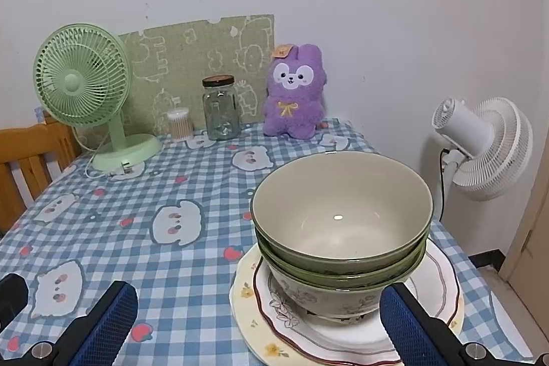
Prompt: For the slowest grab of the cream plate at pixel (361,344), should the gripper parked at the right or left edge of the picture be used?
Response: left

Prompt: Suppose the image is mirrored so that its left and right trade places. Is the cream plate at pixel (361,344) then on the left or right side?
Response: left

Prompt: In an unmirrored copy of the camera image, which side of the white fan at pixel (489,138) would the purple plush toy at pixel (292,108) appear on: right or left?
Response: left

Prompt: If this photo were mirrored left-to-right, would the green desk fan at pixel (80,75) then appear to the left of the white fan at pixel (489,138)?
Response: no

